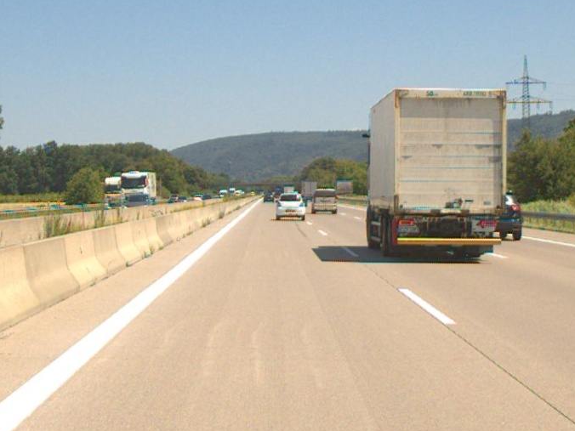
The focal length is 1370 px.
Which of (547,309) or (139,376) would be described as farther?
(547,309)

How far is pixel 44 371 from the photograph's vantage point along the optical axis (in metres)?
11.9

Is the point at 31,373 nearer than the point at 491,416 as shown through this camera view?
No

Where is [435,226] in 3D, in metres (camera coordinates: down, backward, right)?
(0.23, -30.49, 3.28)

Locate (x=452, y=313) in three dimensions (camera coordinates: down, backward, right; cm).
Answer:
(122, -1791, 214)

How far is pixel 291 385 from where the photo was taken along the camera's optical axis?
36.3 feet

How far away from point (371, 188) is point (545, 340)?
24.0 m

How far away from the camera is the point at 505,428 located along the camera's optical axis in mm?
9083

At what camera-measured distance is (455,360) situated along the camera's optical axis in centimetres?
1276

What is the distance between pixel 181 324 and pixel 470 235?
16.2 metres

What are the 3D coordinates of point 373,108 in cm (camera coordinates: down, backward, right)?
(-278, -3716, 233)

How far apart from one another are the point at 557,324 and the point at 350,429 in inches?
311

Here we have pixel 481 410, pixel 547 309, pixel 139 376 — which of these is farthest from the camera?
pixel 547 309

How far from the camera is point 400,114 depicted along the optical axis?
3019cm

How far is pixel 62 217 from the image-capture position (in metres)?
34.3

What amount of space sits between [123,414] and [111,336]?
534 cm

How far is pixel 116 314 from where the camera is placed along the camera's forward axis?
56.7ft

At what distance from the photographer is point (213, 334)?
1501cm

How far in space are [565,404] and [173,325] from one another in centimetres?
685

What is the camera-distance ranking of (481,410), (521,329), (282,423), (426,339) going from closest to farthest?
1. (282,423)
2. (481,410)
3. (426,339)
4. (521,329)

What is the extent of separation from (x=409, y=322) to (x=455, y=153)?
14115 millimetres

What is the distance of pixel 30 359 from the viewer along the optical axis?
42.2ft

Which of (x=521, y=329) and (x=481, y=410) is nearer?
(x=481, y=410)
